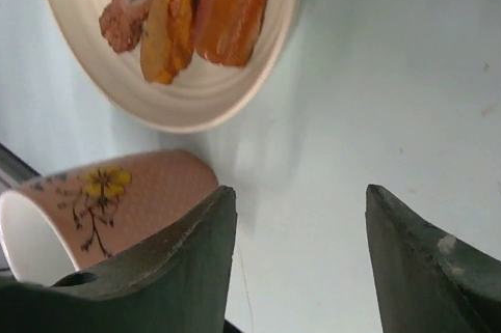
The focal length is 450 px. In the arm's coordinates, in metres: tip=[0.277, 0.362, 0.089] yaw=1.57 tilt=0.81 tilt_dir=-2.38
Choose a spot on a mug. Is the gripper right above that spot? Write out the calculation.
Mug: at (82, 212)
Spot straight below the gripper: (393, 139)
Gap right in the image ≈ -0.112 m
Gap up in the image ≈ -0.033 m
Image right, in the arm's axes = (cos(yaw), sin(yaw)) = (cos(1.57), sin(1.57)) = (0.001, 1.000)
Image up, in the arm's axes = (-sin(yaw), cos(yaw)) = (-1.000, 0.001)
Move = gap right × image right + gap up × image up = -0.112 × (0.001, 1.000) + (-0.033) × (-1.000, 0.001) = (0.033, -0.112) m
New position = tip + move = (0.277, 0.362) + (0.033, -0.112) = (0.310, 0.250) m
Distance to move = √(0.033² + (-0.112)²) = 0.117 m
Lined up (within 0.02 m)? 0.117 ≥ 0.02, so no
